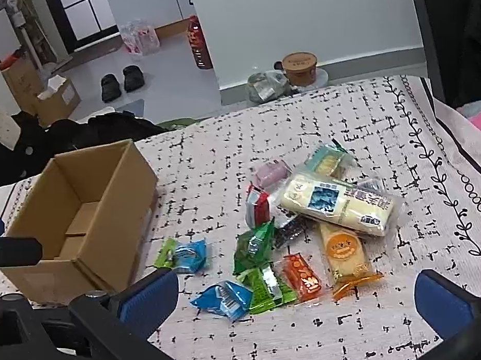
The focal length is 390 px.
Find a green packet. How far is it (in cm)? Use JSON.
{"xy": [254, 247], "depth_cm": 38.2}
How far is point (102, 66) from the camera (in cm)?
241.2
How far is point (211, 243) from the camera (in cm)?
44.7
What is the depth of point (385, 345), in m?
0.30
